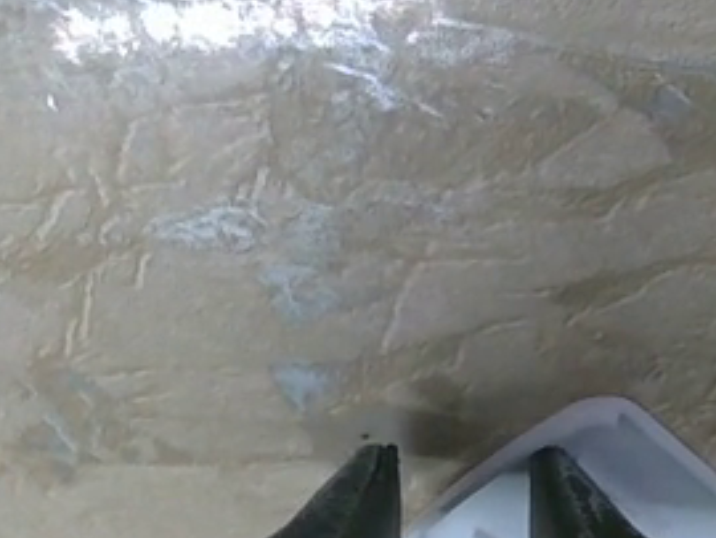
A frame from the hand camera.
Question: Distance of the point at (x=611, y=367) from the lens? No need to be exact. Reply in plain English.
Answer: The distance from the camera to the point at (x=611, y=367) is 14 cm.

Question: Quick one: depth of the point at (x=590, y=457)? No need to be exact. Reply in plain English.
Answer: From where the picture was taken, the point at (x=590, y=457) is about 14 cm away.

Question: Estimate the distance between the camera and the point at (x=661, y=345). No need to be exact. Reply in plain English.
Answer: The image puts the point at (x=661, y=345) at a depth of 13 cm.

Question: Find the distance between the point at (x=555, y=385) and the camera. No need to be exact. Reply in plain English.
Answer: Along the camera's viewing axis, the point at (x=555, y=385) is 14 cm out.

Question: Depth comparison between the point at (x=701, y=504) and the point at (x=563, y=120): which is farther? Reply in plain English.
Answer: As for the point at (x=701, y=504) and the point at (x=563, y=120), the farther away is the point at (x=701, y=504).

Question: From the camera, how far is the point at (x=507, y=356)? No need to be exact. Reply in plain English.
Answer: The depth of the point at (x=507, y=356) is 14 cm.

